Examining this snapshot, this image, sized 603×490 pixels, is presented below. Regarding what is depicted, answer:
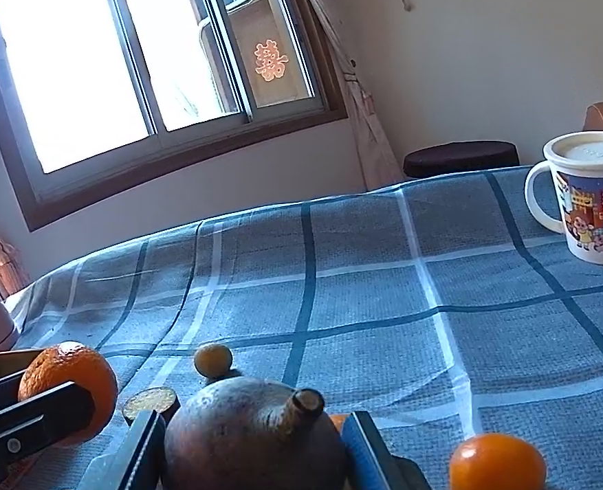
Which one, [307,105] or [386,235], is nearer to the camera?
[386,235]

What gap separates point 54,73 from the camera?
1234 mm

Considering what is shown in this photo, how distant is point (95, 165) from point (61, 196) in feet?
0.63

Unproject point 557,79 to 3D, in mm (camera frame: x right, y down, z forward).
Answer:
(1400, -947, 1869)

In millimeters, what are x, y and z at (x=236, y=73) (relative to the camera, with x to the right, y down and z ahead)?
(-281, -821, 1868)

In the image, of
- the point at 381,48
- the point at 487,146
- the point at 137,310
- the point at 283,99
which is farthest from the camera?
the point at 381,48

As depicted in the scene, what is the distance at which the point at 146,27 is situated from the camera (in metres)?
1.53

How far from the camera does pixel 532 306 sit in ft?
0.90

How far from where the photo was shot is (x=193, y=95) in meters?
1.74

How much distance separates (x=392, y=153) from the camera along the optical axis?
2.49 metres

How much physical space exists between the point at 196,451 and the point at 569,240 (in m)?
0.37

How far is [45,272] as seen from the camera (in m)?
1.13

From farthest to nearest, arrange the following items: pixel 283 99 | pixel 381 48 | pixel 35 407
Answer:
pixel 381 48 > pixel 283 99 > pixel 35 407

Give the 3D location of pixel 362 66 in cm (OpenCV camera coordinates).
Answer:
(40.1, -113.8, 249.5)

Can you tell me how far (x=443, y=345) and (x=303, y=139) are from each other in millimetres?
1981

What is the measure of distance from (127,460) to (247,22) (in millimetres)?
2311

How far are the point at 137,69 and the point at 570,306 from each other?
163.6cm

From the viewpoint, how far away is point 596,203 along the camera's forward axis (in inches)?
11.18

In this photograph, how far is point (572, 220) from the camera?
1.036 ft

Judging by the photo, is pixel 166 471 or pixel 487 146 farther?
pixel 487 146

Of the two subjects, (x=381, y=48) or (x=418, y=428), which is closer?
(x=418, y=428)

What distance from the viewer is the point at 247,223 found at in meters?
0.48

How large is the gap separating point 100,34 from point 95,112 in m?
0.34
